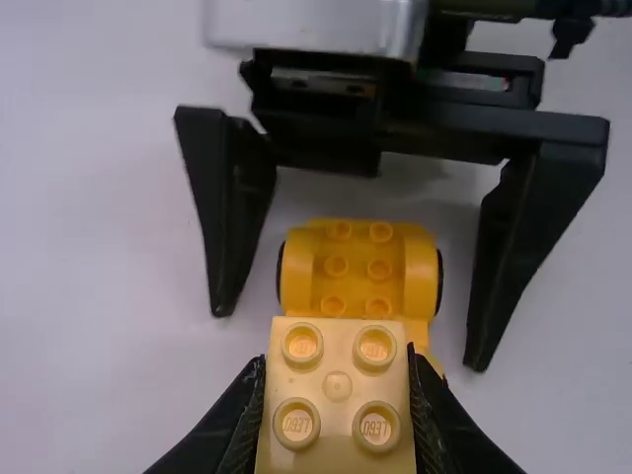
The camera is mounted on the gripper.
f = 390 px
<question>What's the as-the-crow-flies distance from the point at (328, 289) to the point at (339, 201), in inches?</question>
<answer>About 2.4 inches</answer>
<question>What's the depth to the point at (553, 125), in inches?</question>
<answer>About 4.4 inches</answer>
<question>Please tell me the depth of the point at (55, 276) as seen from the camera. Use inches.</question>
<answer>About 6.8 inches</answer>
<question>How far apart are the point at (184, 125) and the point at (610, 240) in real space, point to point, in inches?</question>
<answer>About 7.2 inches</answer>
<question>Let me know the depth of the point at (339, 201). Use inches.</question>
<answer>About 7.4 inches</answer>
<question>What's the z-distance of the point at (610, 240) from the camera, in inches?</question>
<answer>About 6.7 inches</answer>
